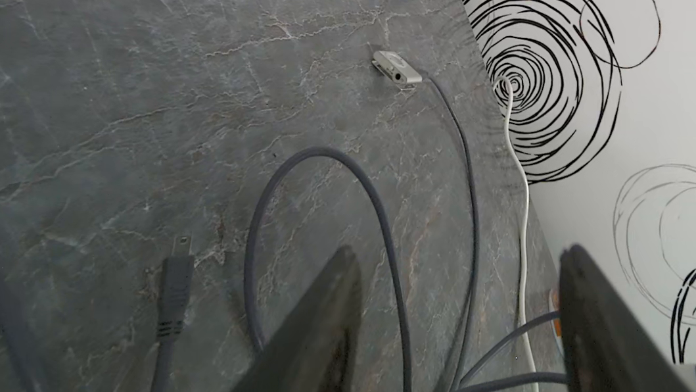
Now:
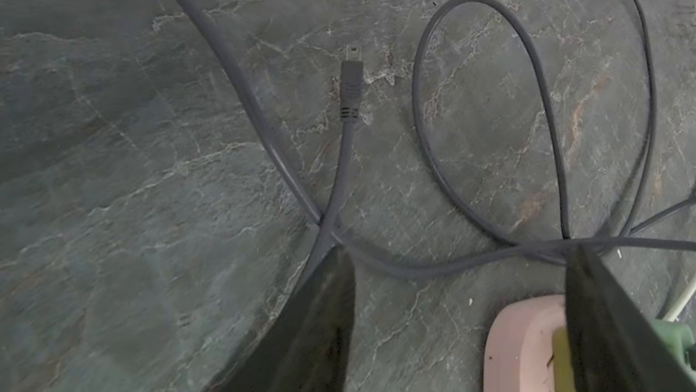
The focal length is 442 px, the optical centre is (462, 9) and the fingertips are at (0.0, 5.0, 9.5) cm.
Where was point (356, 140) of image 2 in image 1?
[175, 357]
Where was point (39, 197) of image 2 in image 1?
out of view
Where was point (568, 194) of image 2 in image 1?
[410, 352]
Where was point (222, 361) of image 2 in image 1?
out of view
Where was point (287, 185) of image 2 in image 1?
out of view
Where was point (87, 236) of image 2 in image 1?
out of view
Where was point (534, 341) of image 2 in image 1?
out of view
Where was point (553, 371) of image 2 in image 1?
out of view
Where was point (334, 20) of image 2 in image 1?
[155, 191]
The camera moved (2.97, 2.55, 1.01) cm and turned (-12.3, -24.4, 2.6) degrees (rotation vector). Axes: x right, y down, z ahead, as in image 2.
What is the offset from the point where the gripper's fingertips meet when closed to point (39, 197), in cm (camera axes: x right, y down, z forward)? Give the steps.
Match in image 1: out of view, so can't triangulate
Estimated depth ≈ 14.5 cm
Right of the camera ≈ -13.9 cm
Down from the camera ≈ 5.8 cm
Offset = (right, down, depth) − fingertips = (-13.9, 5.8, 14.5) − (0.0, 5.0, 9.5) = (-13.9, 0.8, 5.0) cm
Between the fingers? no
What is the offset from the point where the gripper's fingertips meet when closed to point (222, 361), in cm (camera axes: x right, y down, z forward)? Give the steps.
Match in image 1: out of view, so can't triangulate
Estimated depth ≈ 16.2 cm
Right of the camera ≈ -8.8 cm
Down from the camera ≈ 12.1 cm
Offset = (right, down, depth) − fingertips = (-8.8, 12.1, 16.2) − (0.0, 5.0, 9.5) = (-8.8, 7.1, 6.7) cm
Between the fingers? no
